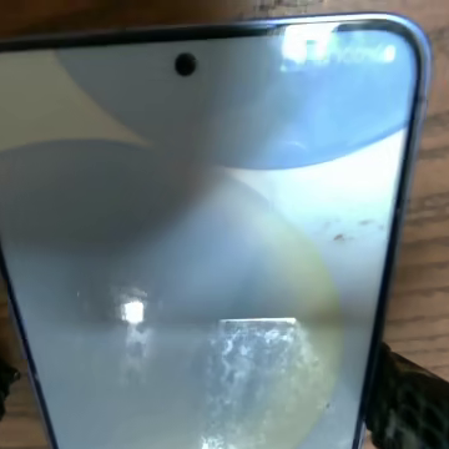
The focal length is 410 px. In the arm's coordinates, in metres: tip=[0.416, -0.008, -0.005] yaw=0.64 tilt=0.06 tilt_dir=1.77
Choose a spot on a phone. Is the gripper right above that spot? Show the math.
Phone: at (191, 154)
Spot straight below the gripper: (184, 368)
Gap right in the picture ≈ 0.001 m
Gap up in the picture ≈ 0.052 m
Picture right, in the arm's axes = (cos(yaw), sin(yaw)) = (cos(0.64), sin(0.64)) = (0.802, 0.597)
Picture up, in the arm's axes = (-sin(yaw), cos(yaw)) = (-0.597, 0.802)
Move = gap right * picture right + gap up * picture up = 0.001 * (0.802, 0.597) + 0.052 * (-0.597, 0.802) = (-0.030, 0.042) m
New position = tip + move = (0.416, -0.008) + (-0.030, 0.042) = (0.386, 0.034) m
Distance to move = sqrt((-0.030)^2 + 0.042^2) = 0.052 m
Lined up (within 0.02 m)? 0.052 >= 0.02, so no
